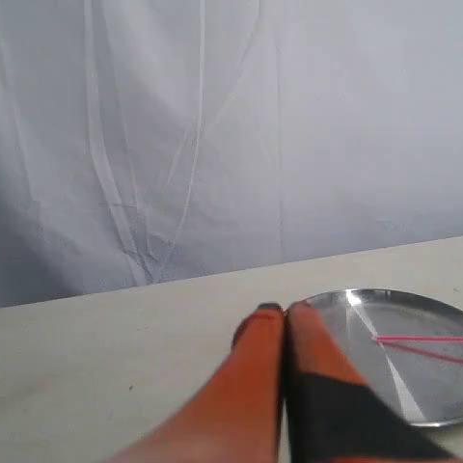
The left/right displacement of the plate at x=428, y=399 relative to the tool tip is 0.139 m right.
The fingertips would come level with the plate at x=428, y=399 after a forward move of 0.266 m.
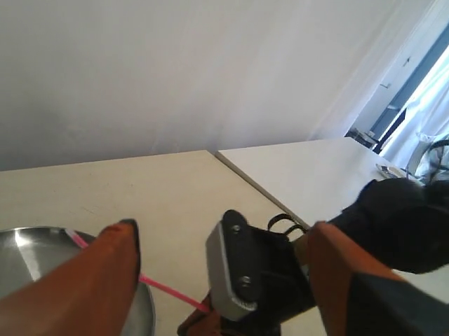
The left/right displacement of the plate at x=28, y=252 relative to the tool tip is 0.263 m left.
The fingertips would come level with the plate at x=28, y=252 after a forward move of 0.289 m.
